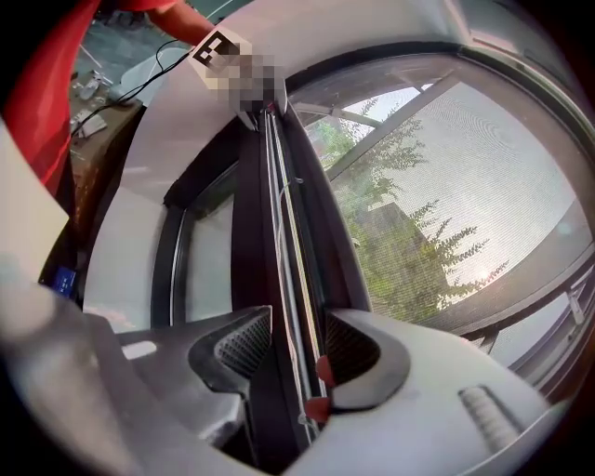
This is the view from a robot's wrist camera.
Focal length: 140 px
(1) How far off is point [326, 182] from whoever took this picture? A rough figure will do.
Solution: 12 centimetres
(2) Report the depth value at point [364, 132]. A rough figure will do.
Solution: 43 centimetres
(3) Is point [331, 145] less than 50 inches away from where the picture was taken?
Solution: Yes
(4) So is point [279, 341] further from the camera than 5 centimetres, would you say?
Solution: Yes
